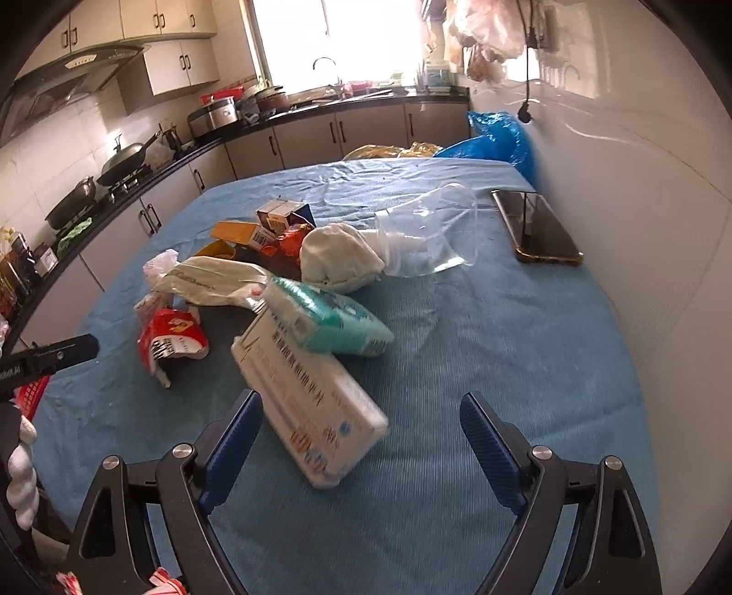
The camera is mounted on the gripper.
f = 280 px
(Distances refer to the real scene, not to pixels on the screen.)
What is the Euclidean distance between the spot at pixel x=352, y=367 and the spot at pixel x=332, y=239? Answer in a sentence.
The real-world distance between the spot at pixel x=352, y=367 and the spot at pixel x=332, y=239 is approximately 9.3 centimetres.
What's the camera depth reading for the spot at pixel x=352, y=367? Answer in a sentence.
By my estimate, the spot at pixel x=352, y=367 is 19.0 centimetres from the camera.
What depth does the camera see the spot at pixel x=467, y=96 at? Answer in a sentence.
The spot at pixel x=467, y=96 appears at a camera distance of 102.8 centimetres.
Calculate the distance from the spot at pixel x=131, y=414 to the spot at pixel x=207, y=232. Answer in a sentence.
The direct distance between the spot at pixel x=131, y=414 and the spot at pixel x=207, y=232 works out to 31.5 centimetres.
How far off is the spot at pixel x=207, y=232 from whoever took this picture? Answer in a sentence.
The distance from the camera to the spot at pixel x=207, y=232 is 39.6 centimetres.
How far off is the spot at pixel x=460, y=468 from the spot at pixel x=467, y=96? Answer in a sentence.
The Euclidean distance from the spot at pixel x=467, y=96 to the spot at pixel x=460, y=468 measures 157.7 centimetres.
